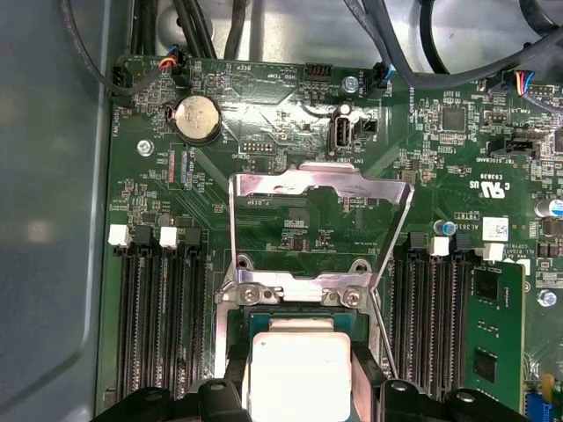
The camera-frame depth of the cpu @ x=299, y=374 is 14cm.
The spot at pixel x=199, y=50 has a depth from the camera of 17cm.
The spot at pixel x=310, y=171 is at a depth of 16cm.
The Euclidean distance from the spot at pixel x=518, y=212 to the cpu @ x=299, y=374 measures 13cm.
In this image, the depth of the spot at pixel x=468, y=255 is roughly 16cm.
